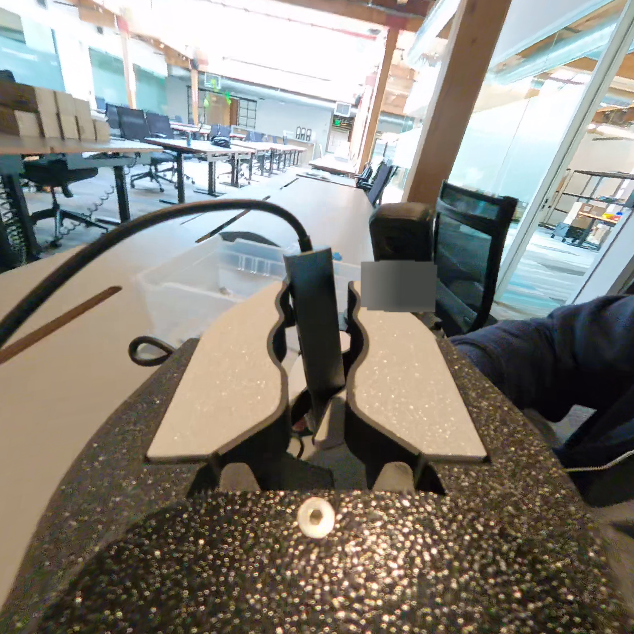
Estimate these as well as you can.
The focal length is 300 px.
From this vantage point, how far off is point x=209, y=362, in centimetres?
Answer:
8.4
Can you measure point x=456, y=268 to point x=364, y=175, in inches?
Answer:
168.7
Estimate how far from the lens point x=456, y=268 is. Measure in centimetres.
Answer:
117.4
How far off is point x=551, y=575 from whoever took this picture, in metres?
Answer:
0.044
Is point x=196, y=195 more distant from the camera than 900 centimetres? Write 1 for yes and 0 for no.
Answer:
0
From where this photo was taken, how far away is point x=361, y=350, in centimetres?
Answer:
9.4
